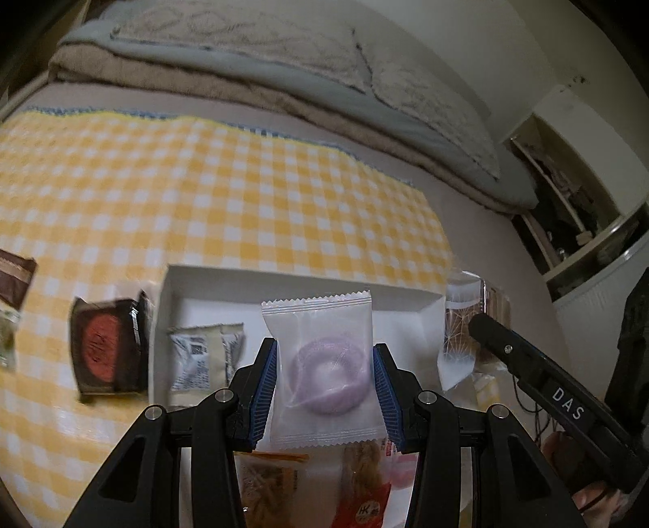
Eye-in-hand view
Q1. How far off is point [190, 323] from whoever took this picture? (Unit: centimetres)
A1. It's about 19.3 centimetres away.

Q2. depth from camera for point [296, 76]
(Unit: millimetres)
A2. About 433 millimetres from the camera.

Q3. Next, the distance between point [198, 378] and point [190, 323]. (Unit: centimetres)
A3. They're about 5.2 centimetres apart.

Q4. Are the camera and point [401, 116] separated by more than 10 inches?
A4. yes

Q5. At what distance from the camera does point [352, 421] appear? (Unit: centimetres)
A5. 10.6 centimetres from the camera.

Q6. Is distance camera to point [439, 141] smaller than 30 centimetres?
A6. no

